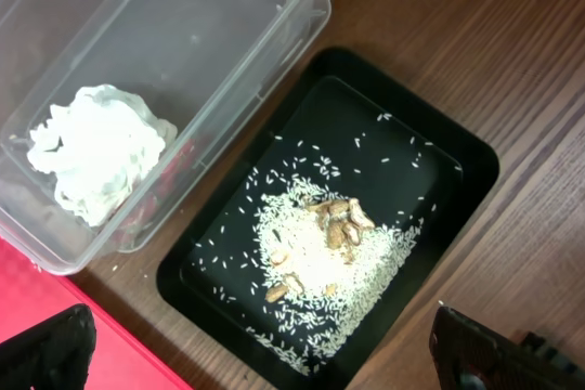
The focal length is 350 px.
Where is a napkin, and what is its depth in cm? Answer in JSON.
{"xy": [96, 146], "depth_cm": 30.9}
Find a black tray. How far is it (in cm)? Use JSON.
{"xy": [460, 163], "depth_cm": 32.5}
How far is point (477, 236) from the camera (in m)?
0.325
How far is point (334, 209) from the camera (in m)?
0.326
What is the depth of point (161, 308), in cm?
33.9
